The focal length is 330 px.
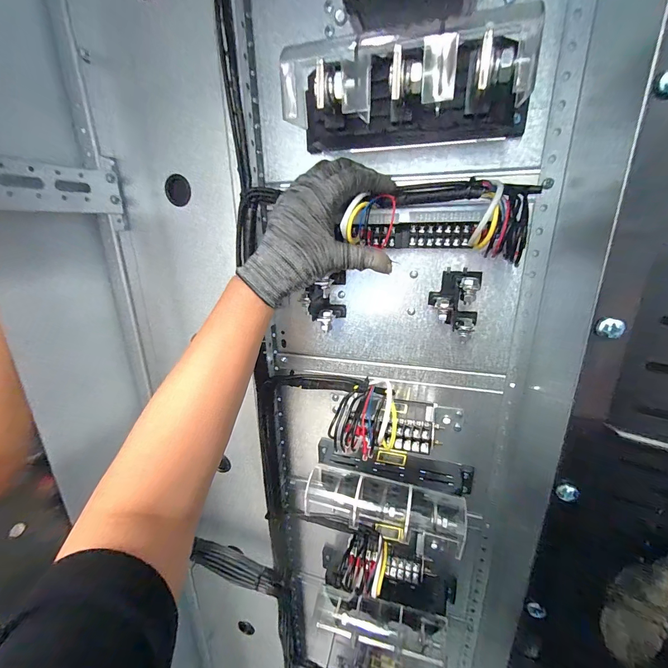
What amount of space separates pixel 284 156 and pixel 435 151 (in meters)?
0.158

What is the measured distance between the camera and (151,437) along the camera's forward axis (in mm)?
268

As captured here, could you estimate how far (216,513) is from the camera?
620 mm

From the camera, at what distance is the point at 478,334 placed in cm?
35.1

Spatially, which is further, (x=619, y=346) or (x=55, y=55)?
(x=55, y=55)

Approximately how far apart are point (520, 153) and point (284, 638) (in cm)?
77.0

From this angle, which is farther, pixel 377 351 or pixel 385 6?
pixel 377 351

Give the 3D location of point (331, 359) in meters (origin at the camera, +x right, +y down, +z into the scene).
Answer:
(-0.003, 0.032, 0.410)

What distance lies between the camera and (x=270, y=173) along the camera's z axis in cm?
36.1

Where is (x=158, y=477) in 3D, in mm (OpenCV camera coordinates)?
(-142, 116, 264)

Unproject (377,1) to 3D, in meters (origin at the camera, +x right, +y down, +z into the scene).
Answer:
(0.033, -0.255, 0.251)

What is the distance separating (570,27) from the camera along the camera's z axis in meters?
0.256

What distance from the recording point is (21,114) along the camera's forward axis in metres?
0.319

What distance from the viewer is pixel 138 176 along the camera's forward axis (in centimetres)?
40.3

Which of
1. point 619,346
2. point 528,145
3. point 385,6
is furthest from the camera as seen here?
point 528,145

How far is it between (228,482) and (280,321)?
40.3 centimetres

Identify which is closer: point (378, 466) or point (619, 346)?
point (619, 346)

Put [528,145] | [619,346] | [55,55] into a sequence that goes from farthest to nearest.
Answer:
[55,55] → [528,145] → [619,346]

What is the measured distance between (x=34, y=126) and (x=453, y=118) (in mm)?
412

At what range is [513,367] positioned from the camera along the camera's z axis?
349 millimetres

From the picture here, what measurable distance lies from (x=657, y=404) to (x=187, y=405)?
12.13 inches

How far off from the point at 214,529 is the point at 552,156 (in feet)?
2.448

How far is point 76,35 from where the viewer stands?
35.0 cm
